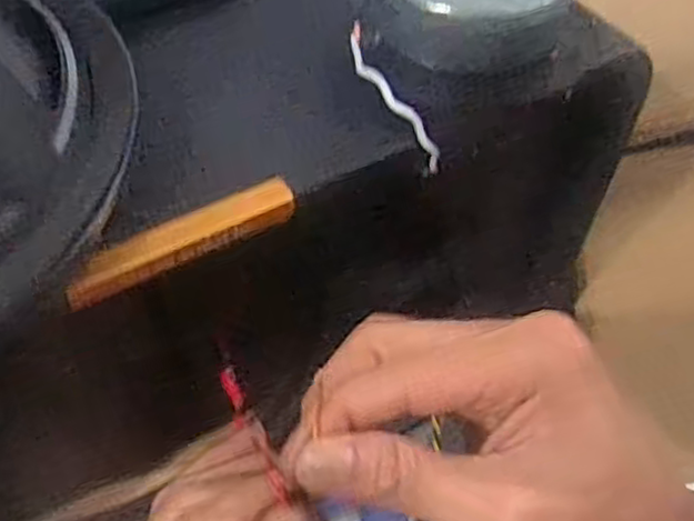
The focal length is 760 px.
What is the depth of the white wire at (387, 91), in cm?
26.6
